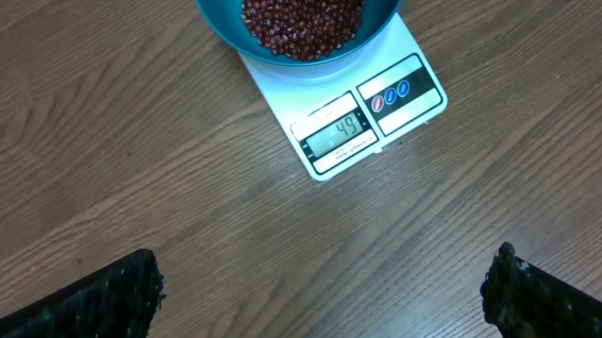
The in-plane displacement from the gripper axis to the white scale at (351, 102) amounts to 2.1 centimetres to the right and 3.5 centimetres down.
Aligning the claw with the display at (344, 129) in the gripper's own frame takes 1.4 centimetres to the right and 5.8 centimetres down.
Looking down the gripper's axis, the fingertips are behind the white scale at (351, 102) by 24.6 centimetres.
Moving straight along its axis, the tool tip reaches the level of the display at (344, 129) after 23.5 centimetres.
